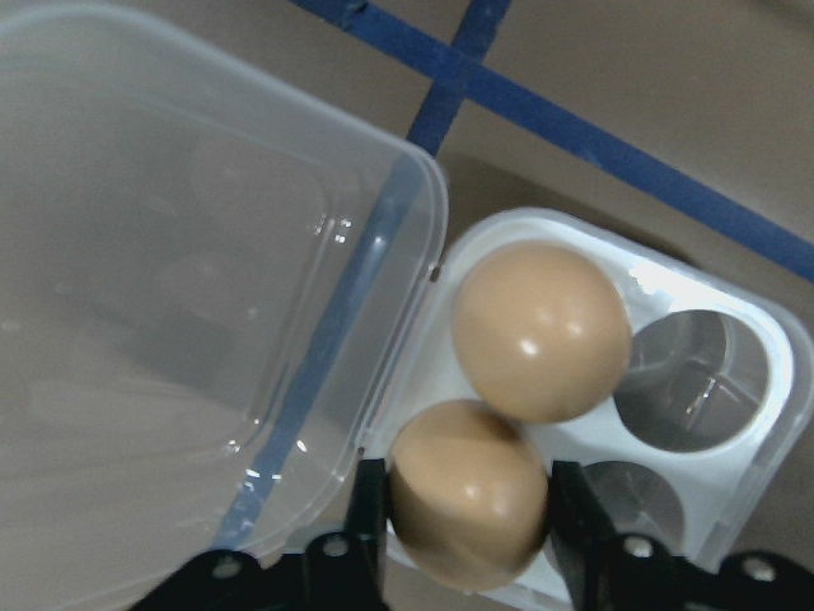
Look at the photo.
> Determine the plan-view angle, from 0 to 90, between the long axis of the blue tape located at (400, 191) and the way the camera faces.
22 degrees
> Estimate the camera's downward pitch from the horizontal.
78 degrees
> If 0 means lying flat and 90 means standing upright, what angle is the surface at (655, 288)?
1 degree
